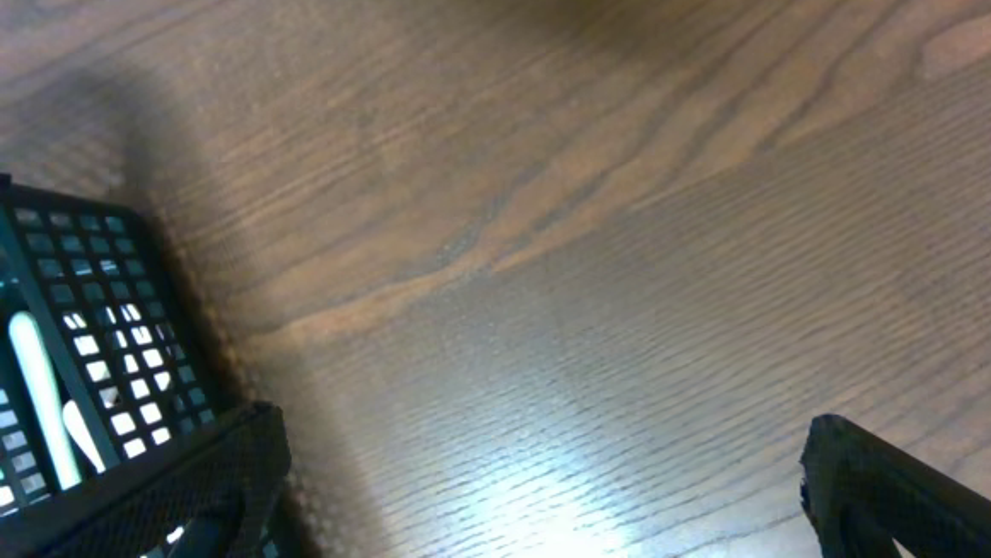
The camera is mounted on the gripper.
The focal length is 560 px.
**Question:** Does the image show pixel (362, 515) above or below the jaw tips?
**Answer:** below

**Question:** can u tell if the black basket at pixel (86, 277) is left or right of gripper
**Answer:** left

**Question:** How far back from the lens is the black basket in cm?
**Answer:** 24.2

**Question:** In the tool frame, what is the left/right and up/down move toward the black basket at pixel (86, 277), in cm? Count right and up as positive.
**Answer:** [-20.2, -4.1]

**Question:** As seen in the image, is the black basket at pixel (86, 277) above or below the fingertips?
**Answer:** above

